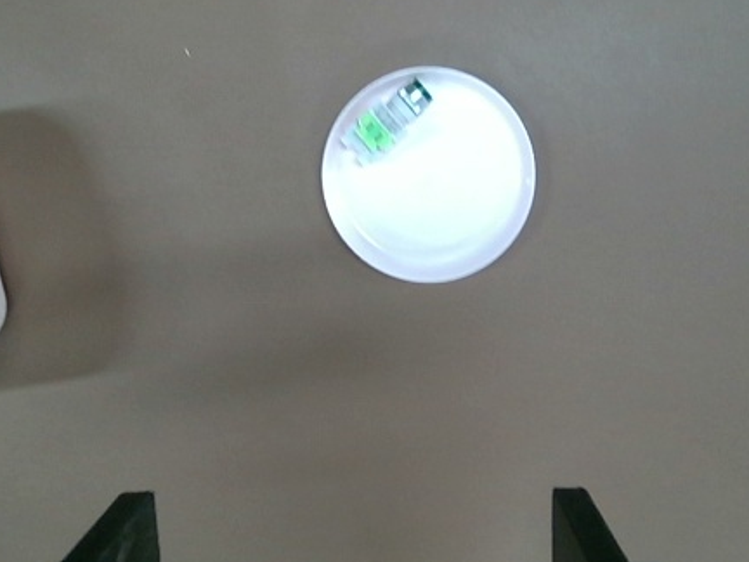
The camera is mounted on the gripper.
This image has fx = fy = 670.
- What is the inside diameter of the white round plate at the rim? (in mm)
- 176 mm.
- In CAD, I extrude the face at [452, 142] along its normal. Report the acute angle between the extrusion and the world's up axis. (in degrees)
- 1 deg.
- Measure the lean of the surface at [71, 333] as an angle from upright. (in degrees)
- 90 deg.
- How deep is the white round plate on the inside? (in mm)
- 15 mm.
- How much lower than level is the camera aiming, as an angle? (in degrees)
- 77 deg.
